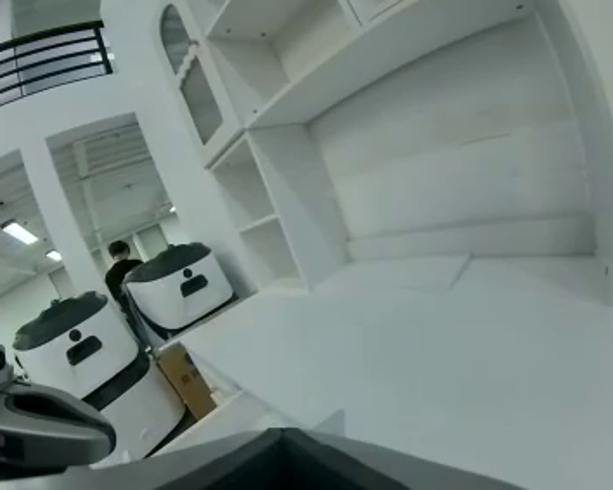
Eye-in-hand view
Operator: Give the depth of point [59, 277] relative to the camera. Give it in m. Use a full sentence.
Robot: Point [59, 277] appears at a camera distance of 3.849 meters.
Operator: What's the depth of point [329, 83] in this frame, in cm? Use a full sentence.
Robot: The distance from the camera to point [329, 83] is 60.4 centimeters.
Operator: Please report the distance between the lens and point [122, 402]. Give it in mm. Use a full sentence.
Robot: The camera sees point [122, 402] at a depth of 891 millimeters.
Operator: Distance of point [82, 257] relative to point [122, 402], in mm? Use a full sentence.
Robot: The straight-line distance between point [122, 402] and point [82, 257] is 1260 millimeters.
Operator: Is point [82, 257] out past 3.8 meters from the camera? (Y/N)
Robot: N
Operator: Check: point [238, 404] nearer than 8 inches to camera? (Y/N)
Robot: N
